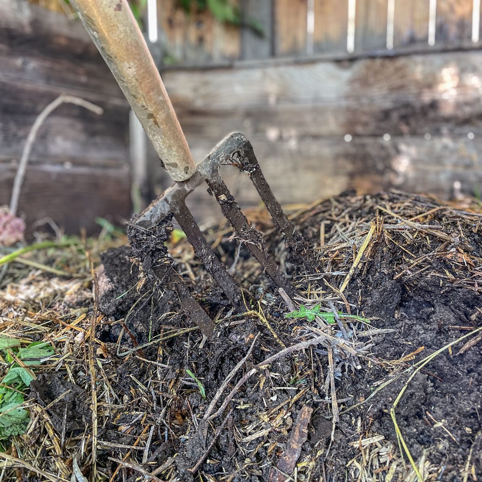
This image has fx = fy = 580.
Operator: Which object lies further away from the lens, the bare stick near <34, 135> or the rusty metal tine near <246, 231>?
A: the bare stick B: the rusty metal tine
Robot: A: the bare stick
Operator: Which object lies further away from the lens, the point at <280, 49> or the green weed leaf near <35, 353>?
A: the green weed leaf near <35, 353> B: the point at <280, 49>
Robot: B: the point at <280, 49>
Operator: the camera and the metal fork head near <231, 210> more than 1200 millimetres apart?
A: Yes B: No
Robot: B: No
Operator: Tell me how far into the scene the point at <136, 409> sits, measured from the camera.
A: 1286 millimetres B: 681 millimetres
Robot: B: 681 millimetres
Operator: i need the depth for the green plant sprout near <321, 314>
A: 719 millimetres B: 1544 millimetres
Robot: A: 719 millimetres
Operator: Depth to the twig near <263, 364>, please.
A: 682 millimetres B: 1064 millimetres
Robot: A: 682 millimetres
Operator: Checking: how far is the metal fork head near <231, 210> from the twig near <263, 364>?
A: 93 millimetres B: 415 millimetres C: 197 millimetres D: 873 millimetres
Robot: C: 197 millimetres
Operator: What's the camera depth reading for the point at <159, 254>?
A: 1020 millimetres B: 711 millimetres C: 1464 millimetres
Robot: B: 711 millimetres
